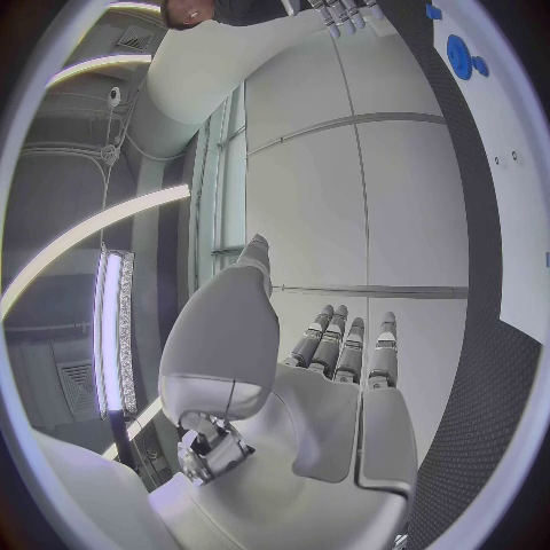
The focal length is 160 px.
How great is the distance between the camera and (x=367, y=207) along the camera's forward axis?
74.5 centimetres

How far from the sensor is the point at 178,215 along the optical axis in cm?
167.1

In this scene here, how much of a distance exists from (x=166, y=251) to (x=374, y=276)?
212.5 cm

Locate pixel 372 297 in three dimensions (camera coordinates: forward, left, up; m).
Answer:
(0.751, -0.511, -0.087)

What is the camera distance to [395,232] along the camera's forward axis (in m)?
0.670

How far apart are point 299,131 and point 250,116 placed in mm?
592

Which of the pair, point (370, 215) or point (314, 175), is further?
point (314, 175)

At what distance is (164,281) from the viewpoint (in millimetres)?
1652

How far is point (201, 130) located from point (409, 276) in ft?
7.919

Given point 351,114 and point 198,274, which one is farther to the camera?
point 198,274

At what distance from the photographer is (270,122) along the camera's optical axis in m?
1.038

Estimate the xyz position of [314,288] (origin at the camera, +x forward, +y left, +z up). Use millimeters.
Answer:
(933, -220, -53)

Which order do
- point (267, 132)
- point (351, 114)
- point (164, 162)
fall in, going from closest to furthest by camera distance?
point (351, 114) < point (267, 132) < point (164, 162)

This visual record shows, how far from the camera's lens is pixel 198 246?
1.676 m

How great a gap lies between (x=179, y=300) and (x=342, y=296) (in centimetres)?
178.7

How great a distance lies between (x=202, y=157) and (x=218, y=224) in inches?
28.87

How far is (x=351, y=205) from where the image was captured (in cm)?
79.3

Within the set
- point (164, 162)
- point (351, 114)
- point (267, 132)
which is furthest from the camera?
point (164, 162)

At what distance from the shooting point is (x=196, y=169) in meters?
1.551

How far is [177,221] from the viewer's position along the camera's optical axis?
65.58 inches

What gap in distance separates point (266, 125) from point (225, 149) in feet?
3.076

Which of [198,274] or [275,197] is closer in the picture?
[275,197]

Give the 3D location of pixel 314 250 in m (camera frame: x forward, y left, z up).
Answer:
(0.926, -0.219, 0.131)
